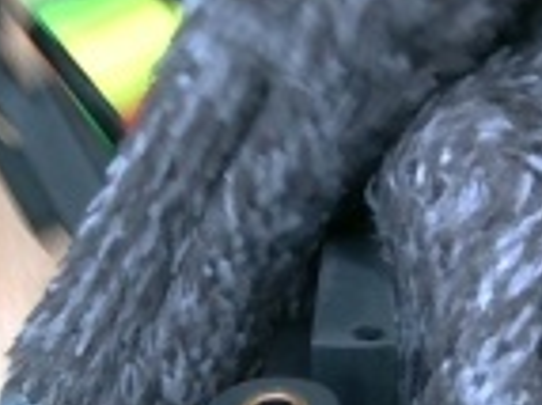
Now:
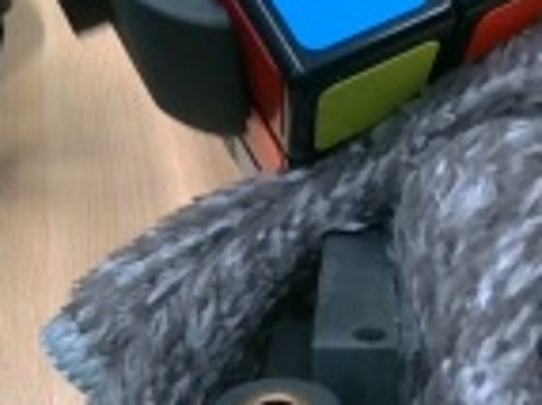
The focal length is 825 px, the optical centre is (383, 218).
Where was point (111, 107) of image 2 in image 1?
out of view
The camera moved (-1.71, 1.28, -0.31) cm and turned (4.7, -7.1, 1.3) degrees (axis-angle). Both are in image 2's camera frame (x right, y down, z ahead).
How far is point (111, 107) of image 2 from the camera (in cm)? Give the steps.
In image 1: out of view, so can't triangulate
Depth by eye ≈ 33.0 cm
